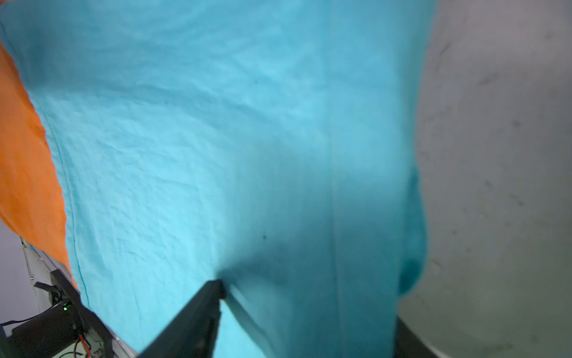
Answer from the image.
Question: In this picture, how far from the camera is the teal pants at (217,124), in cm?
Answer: 7

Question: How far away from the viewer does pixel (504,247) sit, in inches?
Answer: 3

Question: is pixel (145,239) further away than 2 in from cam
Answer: yes

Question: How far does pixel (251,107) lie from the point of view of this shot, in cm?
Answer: 6

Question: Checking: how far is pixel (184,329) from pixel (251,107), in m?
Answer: 0.07

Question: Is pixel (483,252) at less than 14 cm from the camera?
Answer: yes

